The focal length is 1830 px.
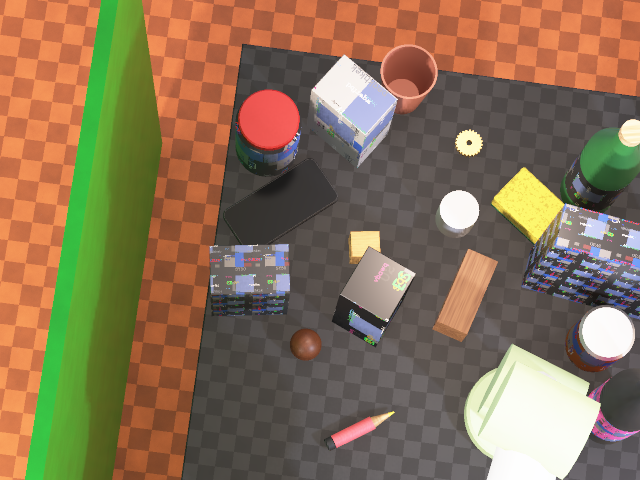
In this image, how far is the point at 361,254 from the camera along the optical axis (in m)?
2.449

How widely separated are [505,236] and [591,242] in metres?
0.288

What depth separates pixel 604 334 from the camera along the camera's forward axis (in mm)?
2378

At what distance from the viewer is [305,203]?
8.210 feet

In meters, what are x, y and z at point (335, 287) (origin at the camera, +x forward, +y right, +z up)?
(2.487, 0.021, -0.065)

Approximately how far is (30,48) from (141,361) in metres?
0.587

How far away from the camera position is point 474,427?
2419 millimetres

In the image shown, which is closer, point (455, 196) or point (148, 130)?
point (455, 196)

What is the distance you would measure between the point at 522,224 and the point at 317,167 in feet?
0.955

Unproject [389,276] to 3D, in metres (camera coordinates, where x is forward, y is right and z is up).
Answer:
(2.291, 0.087, -0.046)

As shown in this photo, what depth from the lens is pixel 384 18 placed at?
323.2 cm

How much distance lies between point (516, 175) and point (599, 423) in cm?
36.6

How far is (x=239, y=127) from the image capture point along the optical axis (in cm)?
238.5

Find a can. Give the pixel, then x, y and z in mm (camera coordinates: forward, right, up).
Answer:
(600, 338), at (2376, 365, -128)

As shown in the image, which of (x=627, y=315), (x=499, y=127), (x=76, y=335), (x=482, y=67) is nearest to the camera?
(x=76, y=335)

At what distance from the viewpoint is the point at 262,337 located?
8.097ft

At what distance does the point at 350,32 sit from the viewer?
322.4 cm

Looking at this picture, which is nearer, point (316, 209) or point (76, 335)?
point (76, 335)
